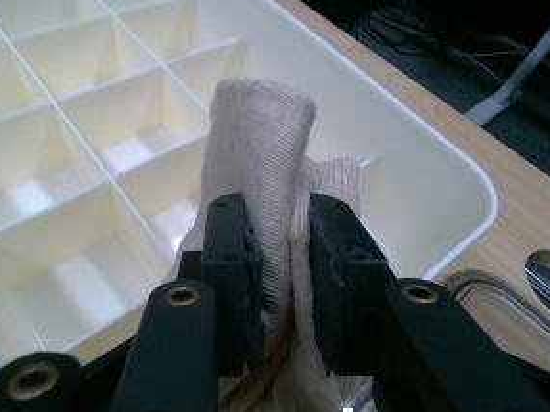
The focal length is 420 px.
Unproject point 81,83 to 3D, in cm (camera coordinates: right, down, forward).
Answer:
(-12.8, -8.1, 26.2)

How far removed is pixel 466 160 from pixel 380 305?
14.6 cm

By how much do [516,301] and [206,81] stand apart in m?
0.227

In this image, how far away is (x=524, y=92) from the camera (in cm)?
187.9

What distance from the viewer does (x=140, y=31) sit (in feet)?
0.883

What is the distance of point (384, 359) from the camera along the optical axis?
2.93 inches

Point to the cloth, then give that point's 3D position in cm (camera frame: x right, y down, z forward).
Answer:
(261, 152), at (-0.3, -1.2, 9.6)

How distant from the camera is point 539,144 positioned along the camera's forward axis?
168.8 cm

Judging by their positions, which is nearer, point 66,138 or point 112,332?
point 112,332

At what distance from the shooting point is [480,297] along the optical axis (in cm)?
24.6

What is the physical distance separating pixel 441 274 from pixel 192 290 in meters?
0.216

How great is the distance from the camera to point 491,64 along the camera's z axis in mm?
1884

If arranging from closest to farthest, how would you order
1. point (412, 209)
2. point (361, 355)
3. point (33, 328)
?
point (361, 355) < point (33, 328) < point (412, 209)

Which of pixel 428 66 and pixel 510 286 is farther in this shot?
pixel 428 66

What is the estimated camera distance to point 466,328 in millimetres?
63

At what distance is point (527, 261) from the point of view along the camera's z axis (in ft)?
0.943

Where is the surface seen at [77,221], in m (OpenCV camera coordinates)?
(-0.092, 0.007, 0.185)

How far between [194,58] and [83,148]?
9.3cm
